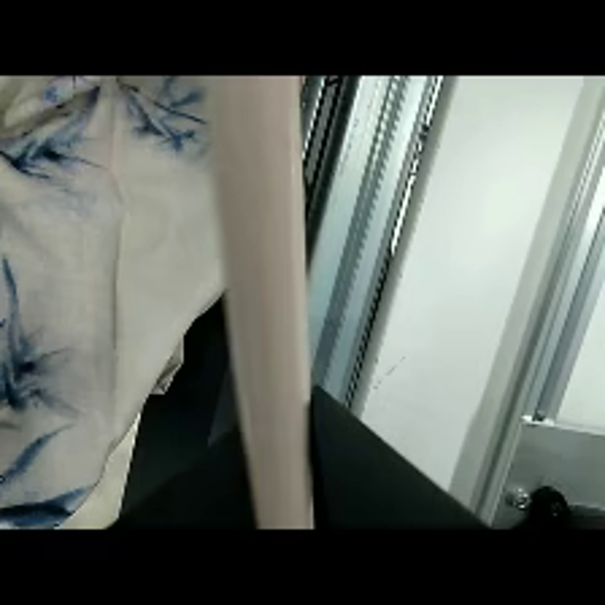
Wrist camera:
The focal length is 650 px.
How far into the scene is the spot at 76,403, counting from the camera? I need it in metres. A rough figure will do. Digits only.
0.24
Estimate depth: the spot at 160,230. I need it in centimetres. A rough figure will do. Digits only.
25
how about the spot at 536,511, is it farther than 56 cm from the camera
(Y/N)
N.
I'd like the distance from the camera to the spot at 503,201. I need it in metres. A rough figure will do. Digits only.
0.31
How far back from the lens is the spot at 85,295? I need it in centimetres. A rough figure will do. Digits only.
23
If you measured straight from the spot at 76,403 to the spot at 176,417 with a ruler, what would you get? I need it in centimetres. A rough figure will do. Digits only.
8
